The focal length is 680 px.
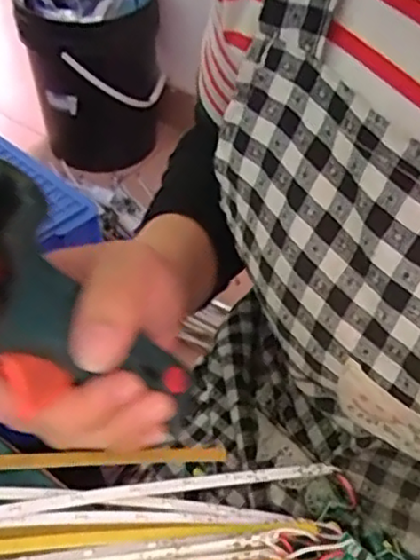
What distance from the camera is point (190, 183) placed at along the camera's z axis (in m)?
0.48

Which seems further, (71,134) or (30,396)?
(71,134)

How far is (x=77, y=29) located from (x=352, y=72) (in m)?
1.43

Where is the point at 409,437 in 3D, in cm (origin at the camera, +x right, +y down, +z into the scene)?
(7.7, 6.1, 25.6)

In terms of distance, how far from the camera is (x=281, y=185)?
0.876ft

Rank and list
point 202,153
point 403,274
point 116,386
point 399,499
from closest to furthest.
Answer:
point 403,274 < point 116,386 < point 399,499 < point 202,153

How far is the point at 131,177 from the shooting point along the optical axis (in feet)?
6.01

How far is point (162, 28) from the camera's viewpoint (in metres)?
1.76

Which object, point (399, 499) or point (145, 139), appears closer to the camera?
point (399, 499)

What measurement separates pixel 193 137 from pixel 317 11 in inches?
9.31

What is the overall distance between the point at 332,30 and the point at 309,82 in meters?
0.02

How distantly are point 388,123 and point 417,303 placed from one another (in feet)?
0.20

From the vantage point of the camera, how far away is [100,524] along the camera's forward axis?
0.895 feet

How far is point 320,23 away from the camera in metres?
0.25

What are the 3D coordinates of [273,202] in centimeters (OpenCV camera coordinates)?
(2.5, -3.0, 27.2)

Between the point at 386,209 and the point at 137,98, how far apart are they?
154.4 cm

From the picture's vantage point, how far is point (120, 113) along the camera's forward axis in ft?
5.79

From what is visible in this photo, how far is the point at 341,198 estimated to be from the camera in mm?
253

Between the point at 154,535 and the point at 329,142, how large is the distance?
17.0 centimetres

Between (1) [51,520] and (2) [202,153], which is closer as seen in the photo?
(1) [51,520]

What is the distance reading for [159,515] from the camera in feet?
0.93

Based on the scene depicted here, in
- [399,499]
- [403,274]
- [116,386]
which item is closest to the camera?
[403,274]

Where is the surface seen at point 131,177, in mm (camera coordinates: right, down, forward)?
(-207, -269, 1831)
